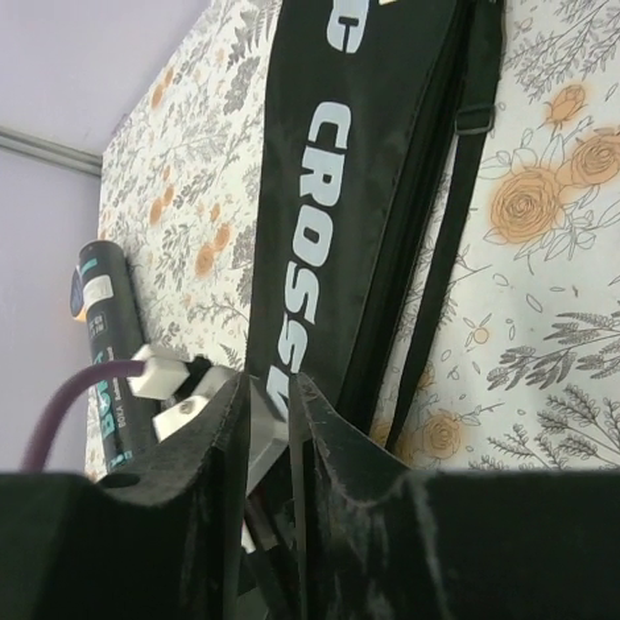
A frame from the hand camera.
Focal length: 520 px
the strap at pixel (475, 115) left-right relation to gripper: Right
the bag at pixel (373, 85) side-to-side offset relative to the gripper: 0.078 meters right
forward fingertip travel left to the strap at pixel (475, 115): 0.221 meters
approach-axis distance from the fingertips to the bag at pixel (373, 85): 0.294 meters
